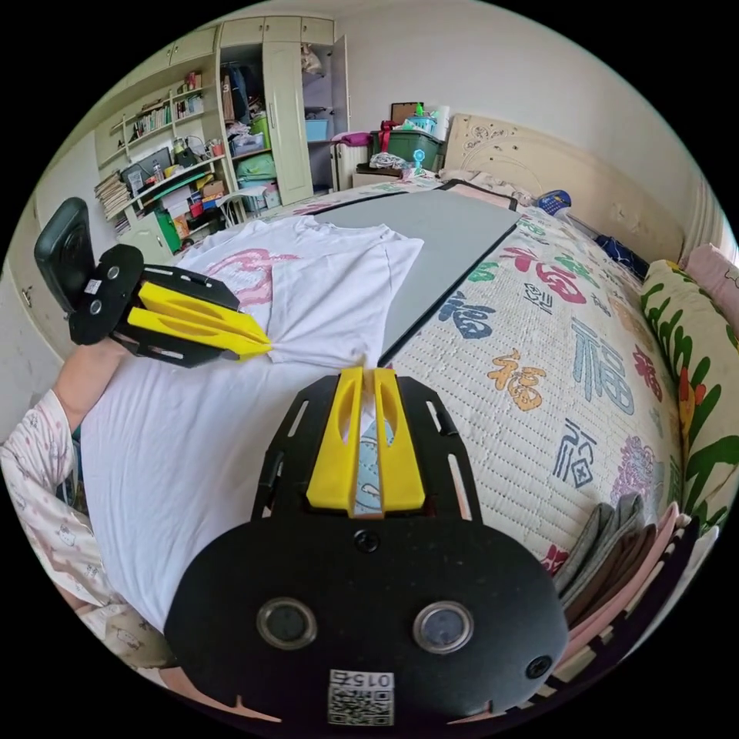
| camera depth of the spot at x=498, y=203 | 110.2 cm |
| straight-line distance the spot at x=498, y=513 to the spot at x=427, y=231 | 75.1 cm |
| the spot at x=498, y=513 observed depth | 19.4 cm |
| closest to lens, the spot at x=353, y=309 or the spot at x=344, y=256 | The spot at x=353, y=309 |
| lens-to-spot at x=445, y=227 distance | 63.8 cm |
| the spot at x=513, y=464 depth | 22.3 cm |
